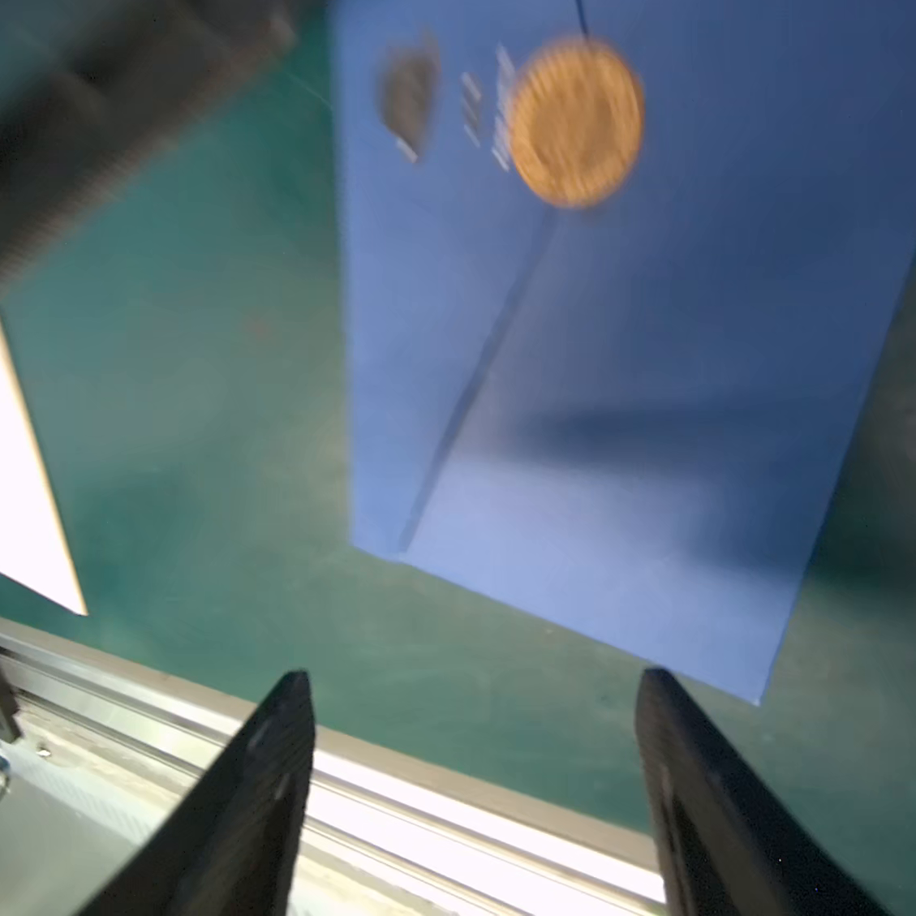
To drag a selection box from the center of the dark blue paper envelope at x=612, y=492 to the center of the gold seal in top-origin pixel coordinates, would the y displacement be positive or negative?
negative
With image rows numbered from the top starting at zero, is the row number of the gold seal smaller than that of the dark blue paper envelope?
yes
